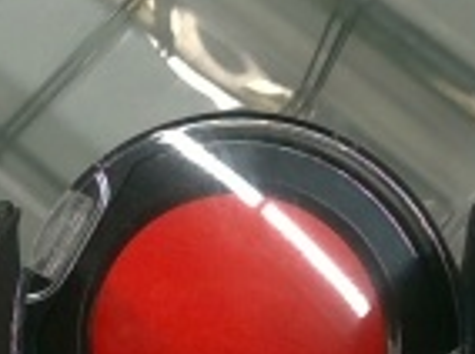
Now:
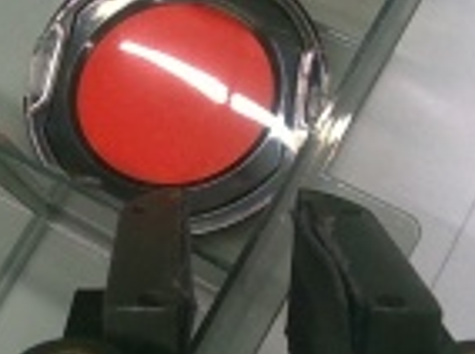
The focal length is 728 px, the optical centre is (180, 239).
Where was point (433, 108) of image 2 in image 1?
out of view
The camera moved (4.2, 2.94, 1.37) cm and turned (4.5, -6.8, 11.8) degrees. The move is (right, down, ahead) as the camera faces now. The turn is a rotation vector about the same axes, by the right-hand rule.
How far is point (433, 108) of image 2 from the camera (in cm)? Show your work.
In image 1: out of view, so can't triangulate
Estimated depth ~ 14.7 cm
